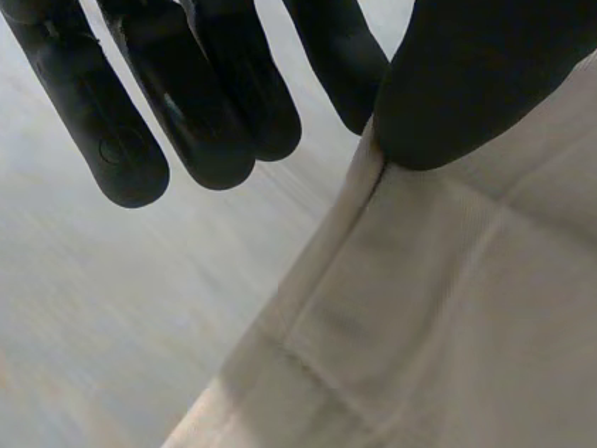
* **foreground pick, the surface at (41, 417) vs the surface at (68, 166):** the surface at (41, 417)
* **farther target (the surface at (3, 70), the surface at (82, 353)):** the surface at (3, 70)
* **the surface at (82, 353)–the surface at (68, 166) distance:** 22.1 cm
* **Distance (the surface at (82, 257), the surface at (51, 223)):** 6.0 cm
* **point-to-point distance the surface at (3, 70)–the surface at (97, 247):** 28.5 cm
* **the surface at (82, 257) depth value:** 60.3 cm
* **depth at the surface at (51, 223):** 62.0 cm
